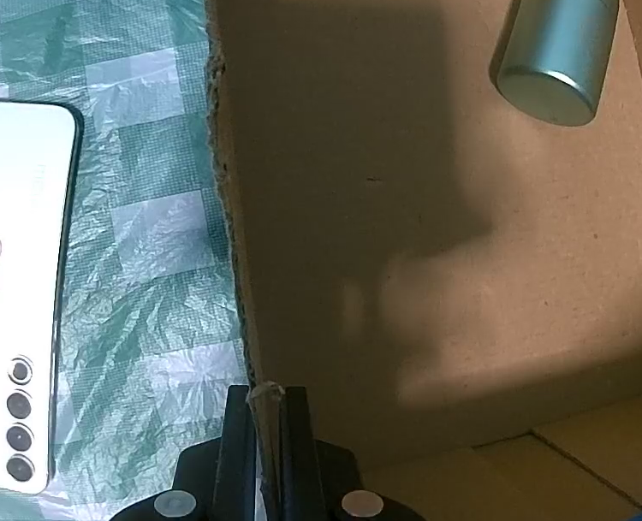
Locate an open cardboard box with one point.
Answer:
(228, 166)

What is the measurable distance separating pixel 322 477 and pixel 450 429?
144 millimetres

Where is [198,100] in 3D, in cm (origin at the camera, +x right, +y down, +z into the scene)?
(-4.6, -6.1, 18.9)

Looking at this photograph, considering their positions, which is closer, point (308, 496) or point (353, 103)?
point (308, 496)

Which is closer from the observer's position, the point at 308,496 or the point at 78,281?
the point at 308,496

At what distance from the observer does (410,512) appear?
7.6cm

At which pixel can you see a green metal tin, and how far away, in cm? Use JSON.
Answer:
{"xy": [560, 38], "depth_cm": 17.5}

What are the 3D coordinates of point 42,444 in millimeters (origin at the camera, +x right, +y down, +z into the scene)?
(-111, 75, 182)

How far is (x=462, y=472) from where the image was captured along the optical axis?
0.649 ft

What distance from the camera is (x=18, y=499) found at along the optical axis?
184 millimetres

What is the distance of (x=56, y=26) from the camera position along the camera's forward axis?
0.175 metres

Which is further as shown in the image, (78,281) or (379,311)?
(379,311)

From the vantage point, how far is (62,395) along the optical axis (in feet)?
0.609

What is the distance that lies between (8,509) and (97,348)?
92 mm

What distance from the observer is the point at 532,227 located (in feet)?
0.717

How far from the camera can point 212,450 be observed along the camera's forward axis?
9.4 centimetres

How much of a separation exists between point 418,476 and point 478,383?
48mm

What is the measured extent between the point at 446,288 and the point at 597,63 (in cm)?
11.2

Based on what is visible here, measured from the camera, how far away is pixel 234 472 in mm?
87
